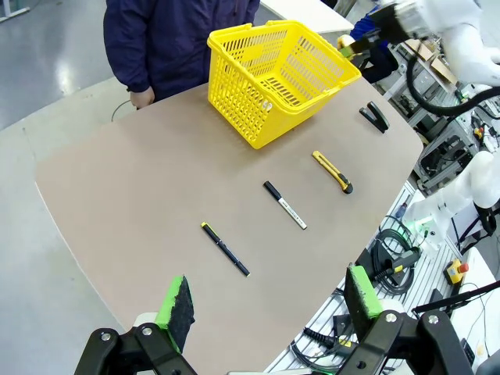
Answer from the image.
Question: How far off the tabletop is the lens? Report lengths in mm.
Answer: 509 millimetres.

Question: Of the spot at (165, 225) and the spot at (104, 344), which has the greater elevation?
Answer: The spot at (104, 344).

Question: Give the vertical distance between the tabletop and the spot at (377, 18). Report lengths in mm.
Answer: 370 millimetres.

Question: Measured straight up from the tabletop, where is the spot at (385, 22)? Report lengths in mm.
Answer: 376 millimetres.

